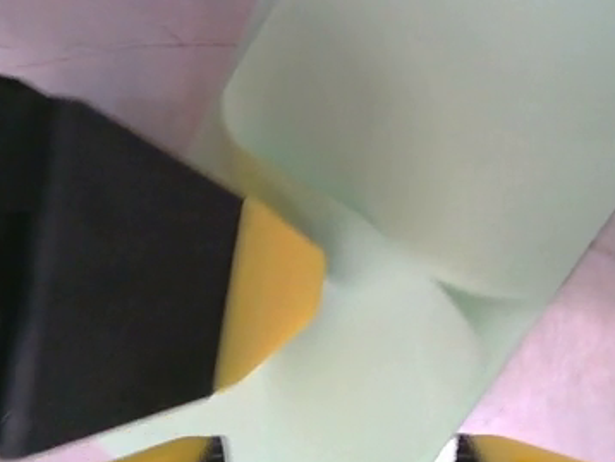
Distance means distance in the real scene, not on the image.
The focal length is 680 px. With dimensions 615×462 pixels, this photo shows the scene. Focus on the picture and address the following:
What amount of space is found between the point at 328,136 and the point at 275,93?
18 mm

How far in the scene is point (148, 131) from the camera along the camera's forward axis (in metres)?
0.185

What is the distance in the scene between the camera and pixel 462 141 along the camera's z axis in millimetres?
147

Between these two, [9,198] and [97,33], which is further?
[97,33]

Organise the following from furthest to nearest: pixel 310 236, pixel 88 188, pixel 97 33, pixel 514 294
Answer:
pixel 97 33 > pixel 310 236 > pixel 514 294 > pixel 88 188

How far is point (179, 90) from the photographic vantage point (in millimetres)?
179

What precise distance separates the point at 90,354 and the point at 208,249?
26 millimetres

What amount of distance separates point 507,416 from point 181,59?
12.0cm

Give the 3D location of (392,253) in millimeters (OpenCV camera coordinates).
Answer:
(20, 5, 157)

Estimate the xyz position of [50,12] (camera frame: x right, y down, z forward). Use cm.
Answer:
(-7.5, -6.4, 19.7)

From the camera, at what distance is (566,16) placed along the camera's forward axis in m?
0.135

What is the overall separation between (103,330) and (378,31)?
0.089 metres

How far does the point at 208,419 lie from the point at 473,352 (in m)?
0.077

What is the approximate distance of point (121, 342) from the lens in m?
0.113

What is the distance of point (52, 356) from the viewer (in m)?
0.109

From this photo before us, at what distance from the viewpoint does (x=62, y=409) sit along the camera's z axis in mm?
111

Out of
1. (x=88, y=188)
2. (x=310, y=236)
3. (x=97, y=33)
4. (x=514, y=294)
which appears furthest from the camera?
(x=97, y=33)

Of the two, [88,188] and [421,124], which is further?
[421,124]

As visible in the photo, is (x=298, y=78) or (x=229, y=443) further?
(x=229, y=443)

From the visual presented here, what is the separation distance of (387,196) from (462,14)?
43 millimetres

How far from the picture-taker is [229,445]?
0.603 feet

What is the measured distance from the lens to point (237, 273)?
12.1 centimetres

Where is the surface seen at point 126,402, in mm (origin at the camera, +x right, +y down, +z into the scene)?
(-30, 29, 115)
